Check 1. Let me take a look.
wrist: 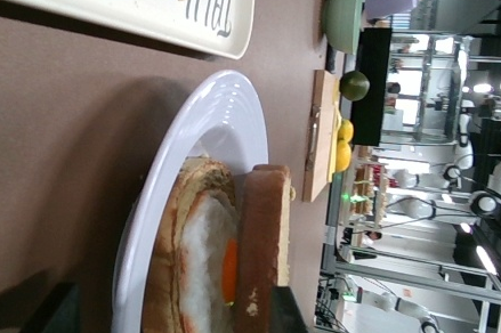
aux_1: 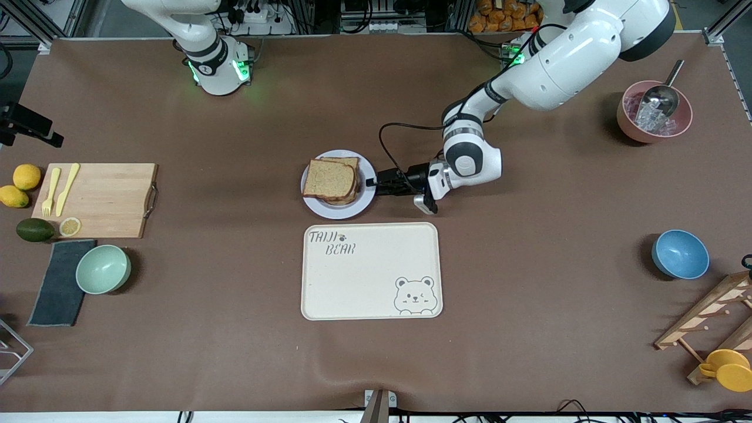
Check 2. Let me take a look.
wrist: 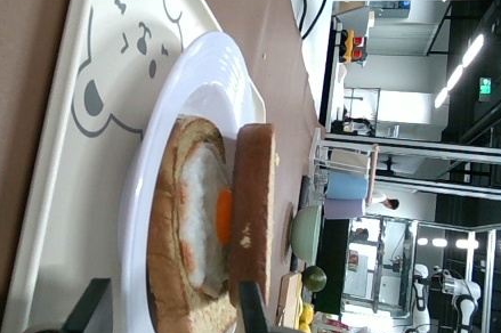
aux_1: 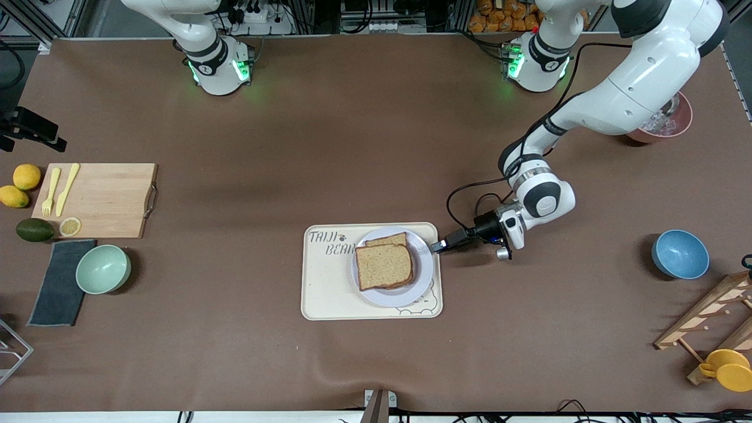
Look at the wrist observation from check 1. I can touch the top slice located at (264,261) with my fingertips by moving 3.7 centimeters right, 1.1 centimeters up and 3.1 centimeters forward.
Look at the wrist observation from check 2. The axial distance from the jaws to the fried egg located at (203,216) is 8.2 centimeters.
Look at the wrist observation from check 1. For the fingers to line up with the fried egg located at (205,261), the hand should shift 1.2 centimeters right.
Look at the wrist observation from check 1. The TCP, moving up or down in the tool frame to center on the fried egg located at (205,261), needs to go 0.4 centimeters up.
